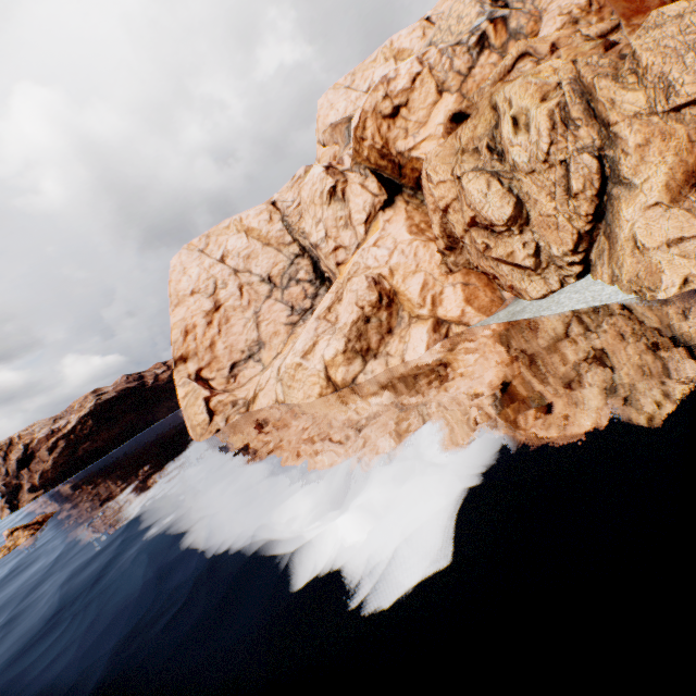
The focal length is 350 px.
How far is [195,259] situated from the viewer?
197 ft

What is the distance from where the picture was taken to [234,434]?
1529 inches

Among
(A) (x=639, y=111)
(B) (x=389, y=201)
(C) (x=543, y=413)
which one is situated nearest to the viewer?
(C) (x=543, y=413)

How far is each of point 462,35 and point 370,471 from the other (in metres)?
45.0

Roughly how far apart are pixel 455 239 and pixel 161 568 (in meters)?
32.8

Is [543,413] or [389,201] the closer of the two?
[543,413]

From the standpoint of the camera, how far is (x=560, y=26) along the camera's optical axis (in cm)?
3141

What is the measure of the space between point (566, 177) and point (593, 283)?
684cm

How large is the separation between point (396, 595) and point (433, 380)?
48.7 ft

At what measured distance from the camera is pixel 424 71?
122 feet

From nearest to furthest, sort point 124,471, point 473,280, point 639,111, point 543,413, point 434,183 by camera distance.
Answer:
point 543,413
point 639,111
point 434,183
point 473,280
point 124,471

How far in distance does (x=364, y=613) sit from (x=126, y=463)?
62696 mm

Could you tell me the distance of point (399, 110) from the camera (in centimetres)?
3822

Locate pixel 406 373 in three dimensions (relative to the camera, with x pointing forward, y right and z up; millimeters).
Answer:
(27703, 4632, -2034)

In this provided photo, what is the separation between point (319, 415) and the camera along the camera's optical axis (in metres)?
29.5

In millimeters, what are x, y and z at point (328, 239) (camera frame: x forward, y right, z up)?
(44656, -2442, 13885)

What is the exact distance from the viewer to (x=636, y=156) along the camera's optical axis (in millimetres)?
18906

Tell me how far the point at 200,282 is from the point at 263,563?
52231mm

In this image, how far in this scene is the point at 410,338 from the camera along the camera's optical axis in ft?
103

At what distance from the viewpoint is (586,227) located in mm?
21500

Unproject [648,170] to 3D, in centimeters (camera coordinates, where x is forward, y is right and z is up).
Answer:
(1880, 1624, 960)

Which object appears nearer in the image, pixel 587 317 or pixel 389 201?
pixel 587 317

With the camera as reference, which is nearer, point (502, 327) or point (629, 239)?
point (629, 239)
